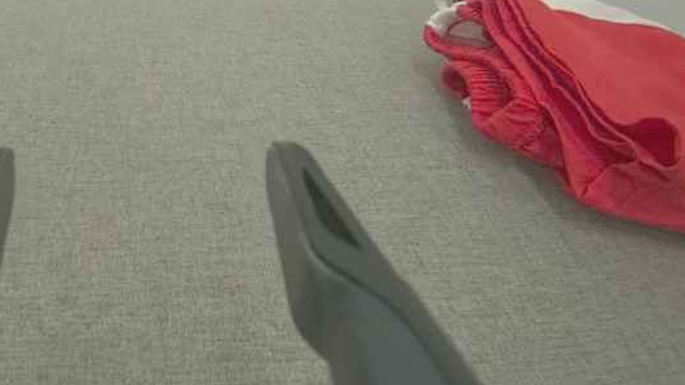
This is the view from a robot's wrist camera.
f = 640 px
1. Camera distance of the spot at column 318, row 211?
10.0 centimetres
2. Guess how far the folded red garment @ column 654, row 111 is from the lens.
27.3 centimetres
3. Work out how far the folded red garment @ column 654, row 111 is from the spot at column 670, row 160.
2.4 centimetres
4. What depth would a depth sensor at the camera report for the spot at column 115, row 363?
19.1 centimetres
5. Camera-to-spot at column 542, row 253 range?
27.0 centimetres
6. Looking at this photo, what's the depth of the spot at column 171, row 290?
21.4 centimetres
